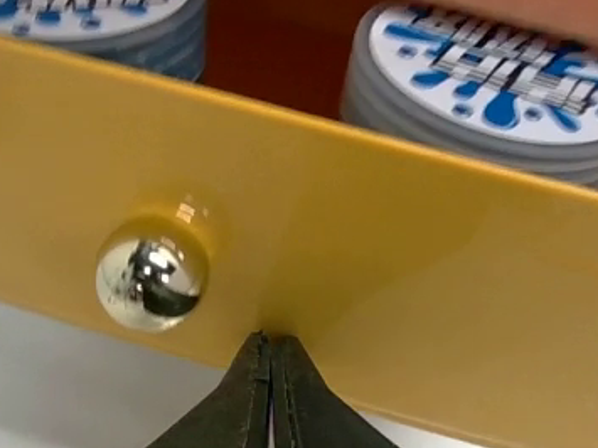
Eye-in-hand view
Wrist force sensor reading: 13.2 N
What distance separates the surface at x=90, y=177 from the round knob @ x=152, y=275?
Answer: 0.023 metres
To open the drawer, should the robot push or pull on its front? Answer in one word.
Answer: Pull
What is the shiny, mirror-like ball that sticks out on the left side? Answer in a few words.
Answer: A drawer knob
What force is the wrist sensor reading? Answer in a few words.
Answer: 13.2 N
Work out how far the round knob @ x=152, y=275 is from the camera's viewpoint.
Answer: 0.124 metres
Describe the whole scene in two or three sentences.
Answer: A yellow drawer with a shiny round knob is seen up close, slightly tilted in the view. Behind its front panel are round grey containers whose white tops have blue splash patterns. The dark tips of a gripper reach in from the bottom, over a pale surface.
